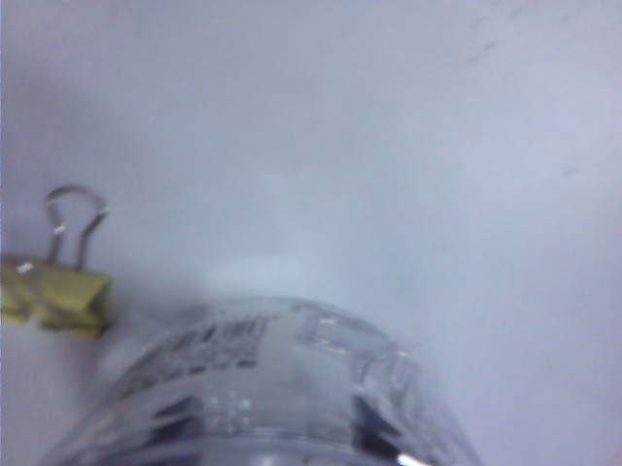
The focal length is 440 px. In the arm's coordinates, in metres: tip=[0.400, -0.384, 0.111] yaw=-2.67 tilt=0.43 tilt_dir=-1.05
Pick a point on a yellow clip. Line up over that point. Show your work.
Yellow clip: pixel (65, 298)
Where the gripper would land: (286, 369)
Offset right in the picture: about -0.052 m
Offset up in the picture: about 0.021 m
Picture right, in the arm's axes = (cos(yaw), sin(yaw)) = (cos(-2.67), sin(-2.67)) = (-0.891, -0.454)
Picture up, in the arm's axes = (-sin(yaw), cos(yaw)) = (0.454, -0.891)
Move = offset right * picture right + offset up * picture up = -0.052 * (-0.891, -0.454) + 0.021 * (0.454, -0.891) = (0.056, 0.005) m
Target = tip + move = (0.400, -0.384) + (0.056, 0.005) = (0.456, -0.379) m
Length of the move = sqrt(0.056^2 + 0.005^2) = 0.056 m
Lined up already (within 0.02 m)? 0.056 >= 0.02, so no
